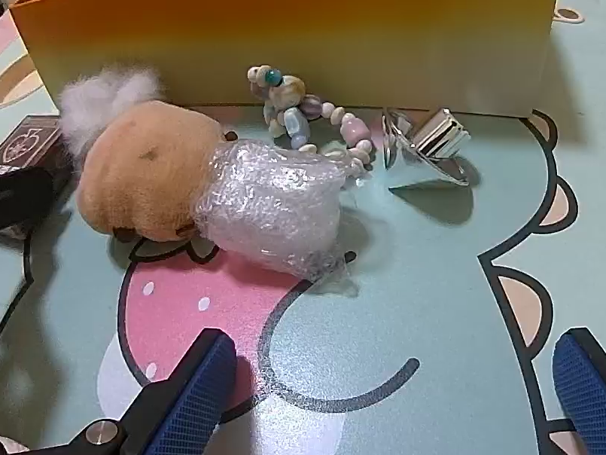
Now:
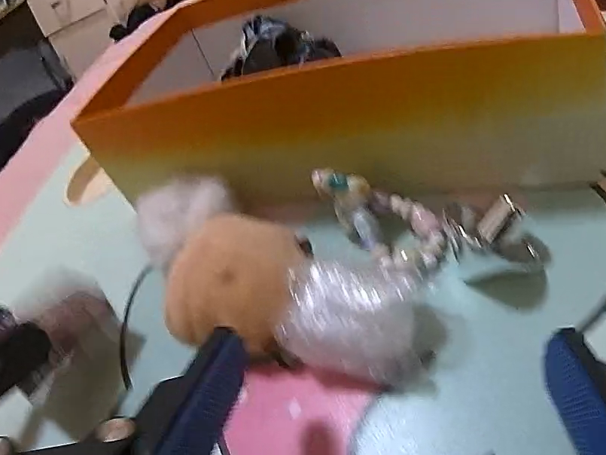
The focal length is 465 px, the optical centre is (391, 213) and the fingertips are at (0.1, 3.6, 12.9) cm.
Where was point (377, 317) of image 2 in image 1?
[304, 203]
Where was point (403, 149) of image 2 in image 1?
[342, 59]
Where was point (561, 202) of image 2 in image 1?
[492, 130]
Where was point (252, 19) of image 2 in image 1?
out of view
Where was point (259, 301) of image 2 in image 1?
[180, 180]
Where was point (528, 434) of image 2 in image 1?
[452, 344]
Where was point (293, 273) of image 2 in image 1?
[219, 154]
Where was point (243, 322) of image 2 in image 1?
[159, 200]
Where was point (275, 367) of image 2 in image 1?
[186, 262]
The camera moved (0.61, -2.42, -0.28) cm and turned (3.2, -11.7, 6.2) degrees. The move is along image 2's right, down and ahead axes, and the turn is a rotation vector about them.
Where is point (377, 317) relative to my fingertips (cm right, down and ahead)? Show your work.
Same point in image 1: (304, 203)
Lens distortion: small
With the camera's turn undone = (304, 203) rotated by (-3.2, 11.7, -6.2) degrees = (401, 233)
Parallax in y = 233 - 317 = -84 px
Pixels from centre = 233 - 213 = 20 px
Depth = (focal length * move down - pixels from centre * move ahead) / parallax = (465 * (-2.42) - 20 * (-0.28)) / (-84) = (-1125.3 - (-5.6)) / (-84) = -1119.7 / (-84) = 13.3 cm
Right of the camera = (x - centre x) * depth / focal length = (377 - 391) * 13.3 / 465 = -0.4 cm
Down from the camera = (y - centre y) * depth / focal length = (317 - 213) * 13.3 / 465 = 3.0 cm
From the fingertips = (right, down, depth) - fingertips = (-0.4, 3.0, 13.3) - (0.1, 3.6, 12.9) = (-0.5, -0.6, 0.4) cm
If I closed now, would that point be between the fingertips? maybe
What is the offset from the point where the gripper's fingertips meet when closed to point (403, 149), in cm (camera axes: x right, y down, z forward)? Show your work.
Same point in image 1: (342, 59)
Lens distortion: too large to triangulate
Depth by eye ≈ 17.0 cm
Right of the camera = (x - centre x) * depth / focal length = (403 - 391) * 17.0 / 465 = 0.4 cm
Down from the camera = (y - centre y) * depth / focal length = (149 - 213) * 17.0 / 465 = -2.3 cm
From the fingertips = (right, down, depth) - fingertips = (0.4, -2.3, 17.0) - (0.1, 3.6, 12.9) = (0.3, -5.9, 4.1) cm
If I closed now, would that point be between the fingertips? no
